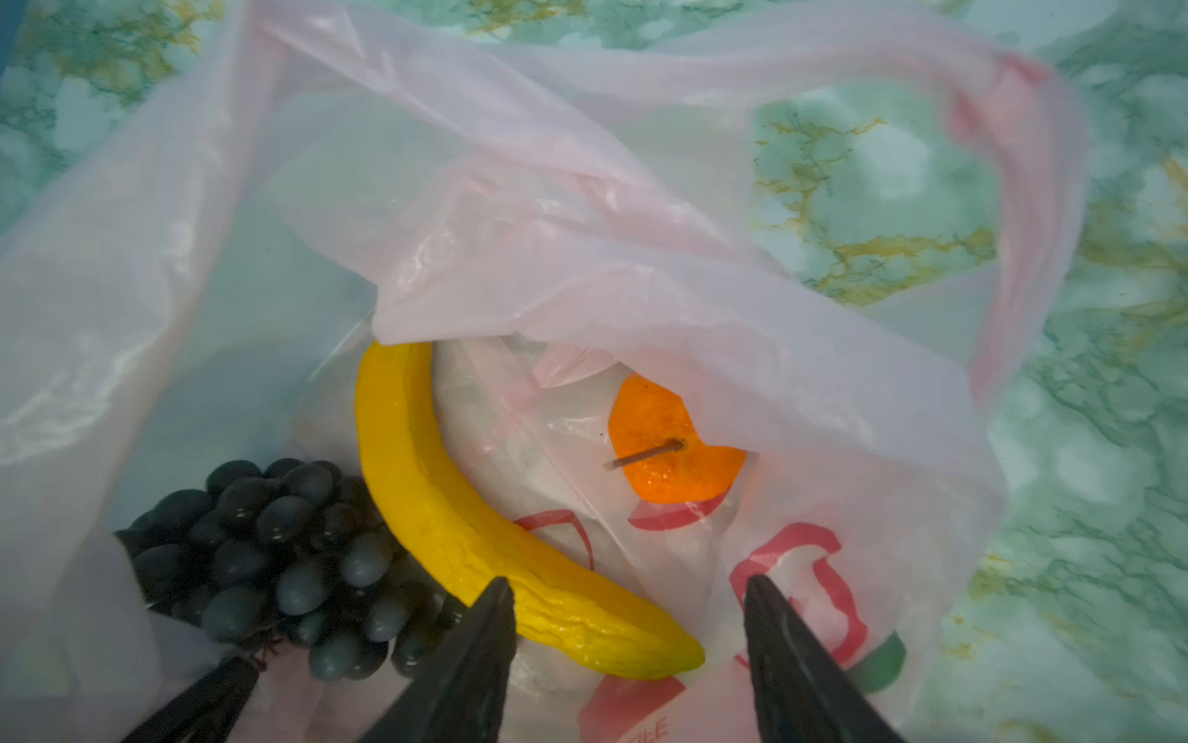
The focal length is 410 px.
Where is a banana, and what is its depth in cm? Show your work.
Pixel: (616, 633)
Endpoints: (357, 377), (625, 677)
Size in pixels = sqrt((625 - 357)^2 + (677 - 377)^2) = 402 px
Actual size ≈ 16.0 cm
Depth = focal length * actual size / size in pixels = 410 * 16.0 / 402 = 16.3 cm
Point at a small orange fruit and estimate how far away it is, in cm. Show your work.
Pixel: (695, 473)
Endpoints: (612, 407), (718, 495)
Size in pixels = sqrt((718 - 612)^2 + (495 - 407)^2) = 138 px
Actual size ≈ 5.3 cm
Depth = focal length * actual size / size in pixels = 410 * 5.3 / 138 = 15.7 cm
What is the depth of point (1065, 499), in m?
0.161
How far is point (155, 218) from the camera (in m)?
0.067
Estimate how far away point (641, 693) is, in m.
0.167
